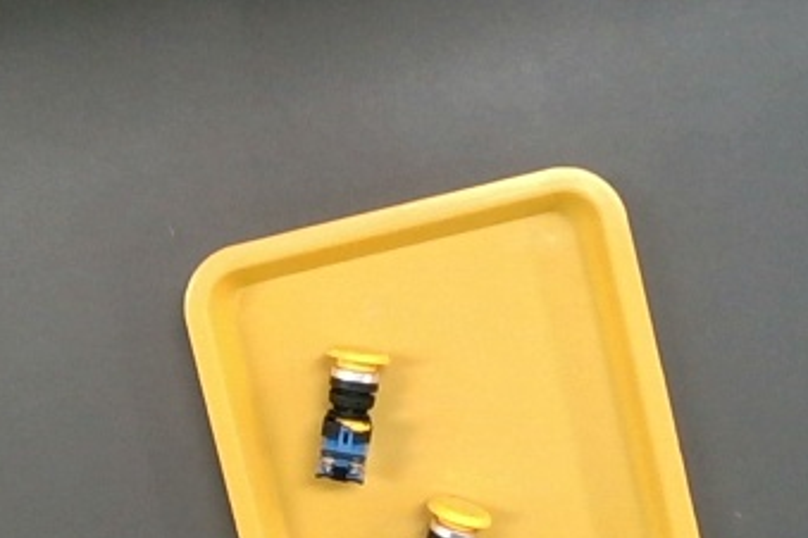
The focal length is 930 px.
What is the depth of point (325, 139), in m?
0.576
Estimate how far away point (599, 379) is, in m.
0.565
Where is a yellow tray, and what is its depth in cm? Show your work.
Location: (525, 405)
Opposite edges: (239, 531), (673, 428)
Span in the image = √((673 - 239)² + (531 - 428)²) = 446 px
Real span ≈ 26.4 cm
Distance = focal length · real span / span in the image = 930 · 26.4 / 446 = 55.0 cm
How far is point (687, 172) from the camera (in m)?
0.557
